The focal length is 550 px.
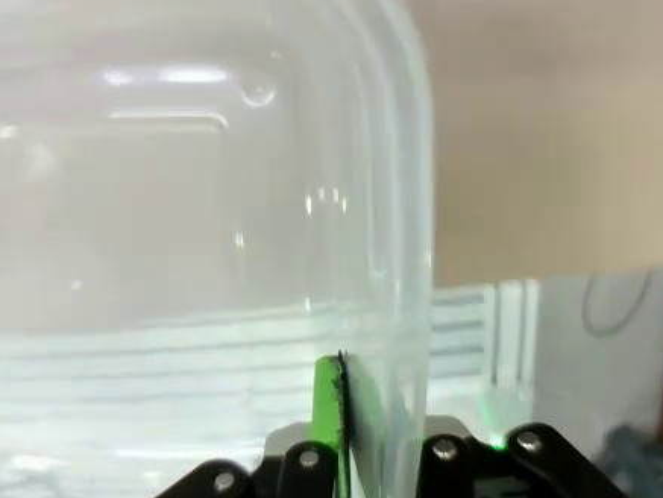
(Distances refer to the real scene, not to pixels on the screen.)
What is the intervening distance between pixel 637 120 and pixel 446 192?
0.158 metres

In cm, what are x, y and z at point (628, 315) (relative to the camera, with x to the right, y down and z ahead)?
(84.8, 18.4, 140.8)

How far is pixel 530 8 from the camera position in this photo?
0.332m

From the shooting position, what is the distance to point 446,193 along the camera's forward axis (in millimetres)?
374

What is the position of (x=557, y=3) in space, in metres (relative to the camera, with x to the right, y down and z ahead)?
(0.154, -0.169, 0.331)

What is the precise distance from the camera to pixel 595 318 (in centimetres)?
140.7

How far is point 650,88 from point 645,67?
17 millimetres

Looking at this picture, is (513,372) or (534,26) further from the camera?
(513,372)

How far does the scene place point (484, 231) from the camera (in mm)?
384

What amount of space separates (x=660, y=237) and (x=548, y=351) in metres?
1.146

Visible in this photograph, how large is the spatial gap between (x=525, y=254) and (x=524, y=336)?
0.704ft

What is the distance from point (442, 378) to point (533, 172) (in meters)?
0.296

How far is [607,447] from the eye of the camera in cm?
155.8

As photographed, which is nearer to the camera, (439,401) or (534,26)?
(534,26)

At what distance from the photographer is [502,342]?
0.574 m

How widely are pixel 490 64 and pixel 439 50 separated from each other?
0.119ft

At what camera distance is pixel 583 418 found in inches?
60.04

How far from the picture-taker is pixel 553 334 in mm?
1423

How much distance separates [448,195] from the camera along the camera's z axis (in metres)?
0.375

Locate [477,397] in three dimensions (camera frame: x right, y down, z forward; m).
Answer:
(0.165, 0.168, 0.596)
